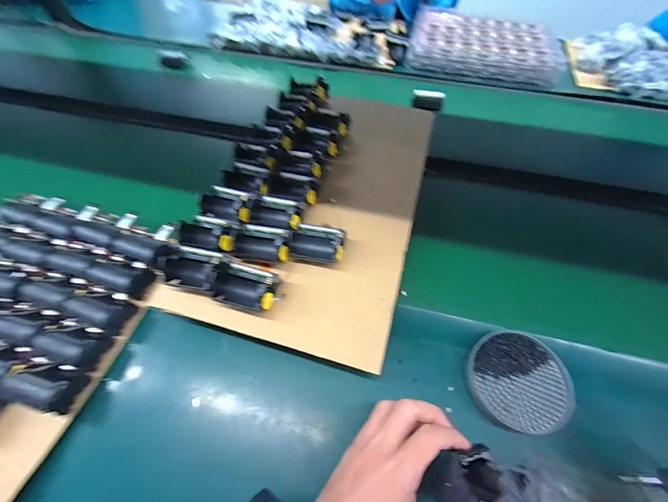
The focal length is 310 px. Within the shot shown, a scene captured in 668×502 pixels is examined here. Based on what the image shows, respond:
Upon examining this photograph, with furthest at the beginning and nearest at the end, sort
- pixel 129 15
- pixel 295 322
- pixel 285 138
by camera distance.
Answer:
pixel 129 15 → pixel 285 138 → pixel 295 322

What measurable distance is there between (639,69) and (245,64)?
3.240 feet

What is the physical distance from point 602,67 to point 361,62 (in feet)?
2.049

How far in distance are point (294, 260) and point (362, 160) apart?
234mm

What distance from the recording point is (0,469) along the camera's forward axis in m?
0.326

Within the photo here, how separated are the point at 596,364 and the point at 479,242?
0.372 m

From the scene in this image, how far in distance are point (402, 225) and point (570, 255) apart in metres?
0.492

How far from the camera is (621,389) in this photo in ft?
1.234

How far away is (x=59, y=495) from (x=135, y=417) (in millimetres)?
91

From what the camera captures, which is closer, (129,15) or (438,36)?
(438,36)

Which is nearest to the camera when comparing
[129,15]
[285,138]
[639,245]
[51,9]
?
[285,138]

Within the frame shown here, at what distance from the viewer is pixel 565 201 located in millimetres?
630

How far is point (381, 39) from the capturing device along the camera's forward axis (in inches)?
34.22

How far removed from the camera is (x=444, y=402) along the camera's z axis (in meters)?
0.375

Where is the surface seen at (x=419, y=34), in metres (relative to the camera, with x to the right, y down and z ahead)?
(0.231, -0.584, 0.858)

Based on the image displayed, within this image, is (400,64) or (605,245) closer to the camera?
(605,245)

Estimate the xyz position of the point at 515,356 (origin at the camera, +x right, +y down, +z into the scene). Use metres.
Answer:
(0.227, 0.133, 0.385)

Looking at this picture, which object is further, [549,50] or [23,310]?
[549,50]

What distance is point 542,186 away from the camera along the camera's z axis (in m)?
0.625

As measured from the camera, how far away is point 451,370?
395mm

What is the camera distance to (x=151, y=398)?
0.386 m

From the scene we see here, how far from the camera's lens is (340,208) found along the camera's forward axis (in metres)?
0.481

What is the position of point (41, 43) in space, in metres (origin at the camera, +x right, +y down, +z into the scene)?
(-0.923, -0.652, 1.010)
